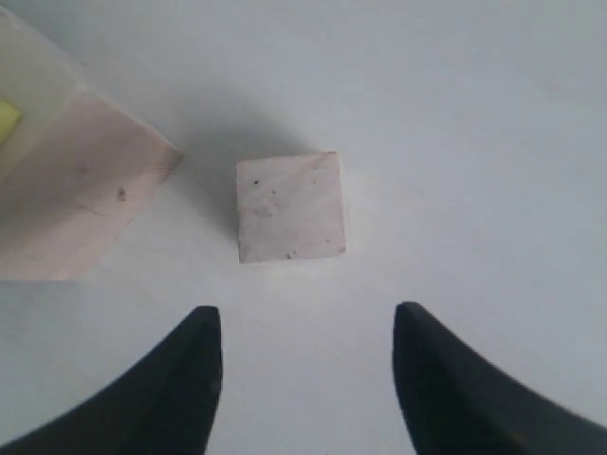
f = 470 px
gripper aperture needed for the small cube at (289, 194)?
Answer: The span of the small cube at (289, 194) from edge to edge is 39 millimetres.
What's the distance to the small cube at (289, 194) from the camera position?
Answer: In this image, the depth of the small cube at (289, 194) is roughly 173 millimetres.
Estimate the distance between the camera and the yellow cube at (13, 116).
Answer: From the lens, the yellow cube at (13, 116) is about 148 millimetres away.
